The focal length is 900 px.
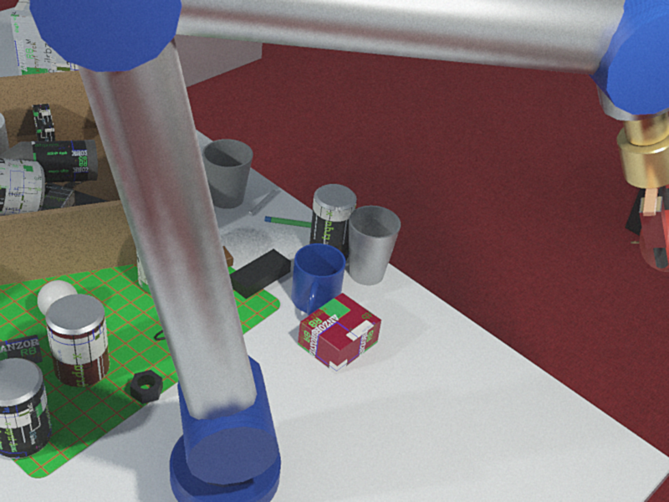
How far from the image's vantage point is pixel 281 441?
1.173 m

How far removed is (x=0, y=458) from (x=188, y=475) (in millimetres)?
242

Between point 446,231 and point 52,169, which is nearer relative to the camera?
point 52,169

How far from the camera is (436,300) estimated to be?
4.614 feet

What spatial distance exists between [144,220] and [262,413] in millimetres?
314

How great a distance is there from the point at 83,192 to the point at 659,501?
150.4cm

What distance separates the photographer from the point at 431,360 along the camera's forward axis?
1.309m

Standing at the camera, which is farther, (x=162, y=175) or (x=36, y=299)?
(x=36, y=299)

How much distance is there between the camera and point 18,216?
127.8cm

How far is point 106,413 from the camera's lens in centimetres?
117.8

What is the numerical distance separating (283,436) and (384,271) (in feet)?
1.137

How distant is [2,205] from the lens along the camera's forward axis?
4.173 ft

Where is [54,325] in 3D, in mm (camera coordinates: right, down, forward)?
(-355, 95, 1139)

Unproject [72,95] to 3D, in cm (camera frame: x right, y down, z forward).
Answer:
(-47.1, -27.9, 161.1)

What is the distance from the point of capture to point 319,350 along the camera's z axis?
127.3 centimetres

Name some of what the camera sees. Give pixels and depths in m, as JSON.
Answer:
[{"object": "cup", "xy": [370, 248], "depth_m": 1.357}, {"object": "pencil", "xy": [288, 222], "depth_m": 1.508}]

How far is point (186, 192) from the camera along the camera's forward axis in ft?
2.560
